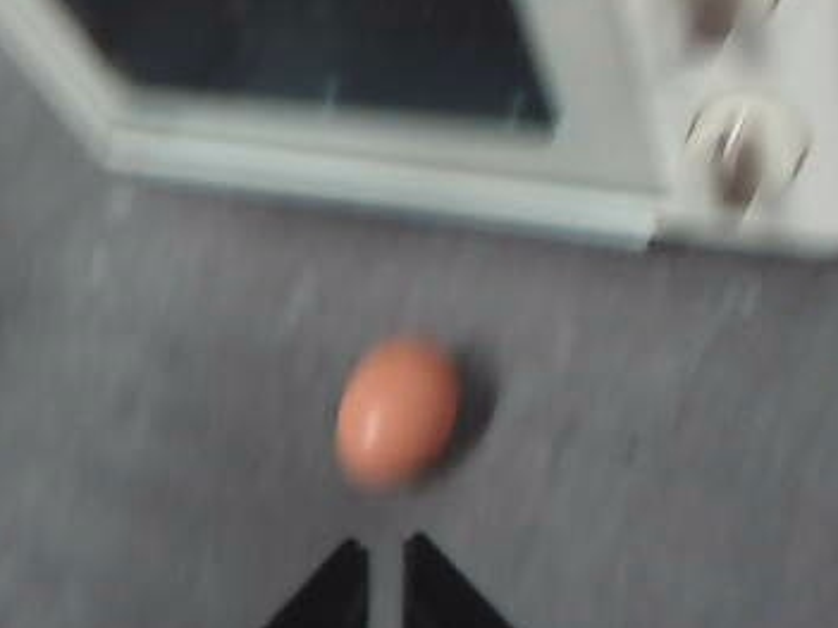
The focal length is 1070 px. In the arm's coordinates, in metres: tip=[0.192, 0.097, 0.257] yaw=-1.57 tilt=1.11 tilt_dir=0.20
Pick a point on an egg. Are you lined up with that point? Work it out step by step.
Egg: pixel (399, 414)
Where the gripper would land if lowered vertically: below the image
Error right in the image ≈ -0.070 m
Error up in the image ≈ 0.166 m
Image right, in the arm's axes = (cos(yaw), sin(yaw)) = (cos(-1.57), sin(-1.57)) = (0.001, -1.000)
Image up, in the arm's axes = (-sin(yaw), cos(yaw)) = (1.000, 0.001)
Move = error right × image right + error up × image up = -0.070 × (0.001, -1.000) + 0.166 × (1.000, 0.001) = (0.166, 0.070) m
Goal = tip + move = (0.192, 0.097) + (0.166, 0.070) = (0.358, 0.167) m
Distance to move = √(0.166² + 0.070²) = 0.180 m
Lined up (within 0.02 m)? 0.180 ≥ 0.02, so no
